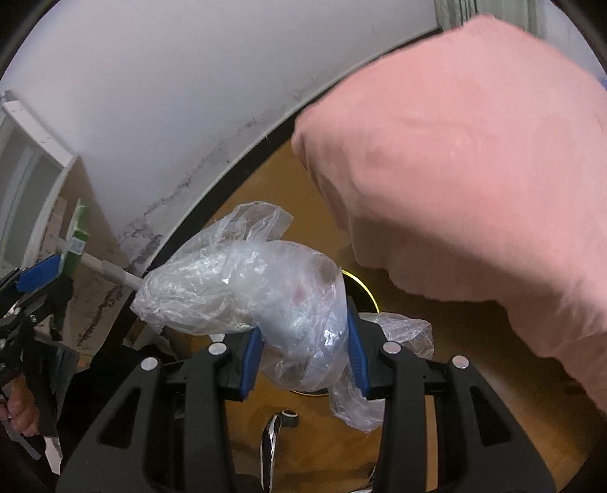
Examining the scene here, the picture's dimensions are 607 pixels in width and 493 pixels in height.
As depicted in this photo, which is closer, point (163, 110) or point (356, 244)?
point (356, 244)

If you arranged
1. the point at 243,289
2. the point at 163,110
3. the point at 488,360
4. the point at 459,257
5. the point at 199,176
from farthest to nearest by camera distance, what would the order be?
the point at 199,176 > the point at 163,110 > the point at 488,360 > the point at 459,257 > the point at 243,289

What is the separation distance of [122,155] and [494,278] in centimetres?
99.3

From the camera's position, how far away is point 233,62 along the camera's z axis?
2.093 feet

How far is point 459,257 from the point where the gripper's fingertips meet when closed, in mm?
233

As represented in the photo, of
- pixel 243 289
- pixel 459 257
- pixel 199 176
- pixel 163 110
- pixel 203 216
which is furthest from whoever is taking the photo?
pixel 203 216

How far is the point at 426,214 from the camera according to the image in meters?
0.259

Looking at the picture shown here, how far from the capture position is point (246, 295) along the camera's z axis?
94mm

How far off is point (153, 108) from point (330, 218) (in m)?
0.735

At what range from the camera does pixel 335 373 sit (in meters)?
0.108

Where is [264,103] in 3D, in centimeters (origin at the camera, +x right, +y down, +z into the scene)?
(-17.3, -62.4, 85.0)

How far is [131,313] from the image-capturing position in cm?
86.4

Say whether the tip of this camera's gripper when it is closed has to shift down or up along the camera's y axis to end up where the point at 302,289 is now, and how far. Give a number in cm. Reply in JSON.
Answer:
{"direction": "up", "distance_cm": 1.9}

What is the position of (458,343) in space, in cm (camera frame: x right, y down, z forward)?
(40.9, 24.8, 48.3)

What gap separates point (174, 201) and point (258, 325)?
0.914m

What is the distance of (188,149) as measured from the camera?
74.7 centimetres

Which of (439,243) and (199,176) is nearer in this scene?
(439,243)

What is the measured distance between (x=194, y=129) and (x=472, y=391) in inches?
37.31

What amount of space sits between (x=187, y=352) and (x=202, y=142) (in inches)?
30.44

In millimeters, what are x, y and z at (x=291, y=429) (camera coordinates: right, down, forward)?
(-37, 524, 531)

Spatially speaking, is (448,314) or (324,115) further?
(448,314)

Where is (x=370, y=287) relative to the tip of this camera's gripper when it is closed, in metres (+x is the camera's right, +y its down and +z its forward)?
(0.184, 0.072, 0.507)

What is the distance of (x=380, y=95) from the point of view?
13.98 inches

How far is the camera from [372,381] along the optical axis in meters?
0.063

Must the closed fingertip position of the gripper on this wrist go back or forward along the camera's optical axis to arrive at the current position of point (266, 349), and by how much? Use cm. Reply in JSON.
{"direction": "back", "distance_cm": 2.2}

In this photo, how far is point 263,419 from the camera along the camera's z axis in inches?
22.31

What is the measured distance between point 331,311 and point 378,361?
0.109 ft
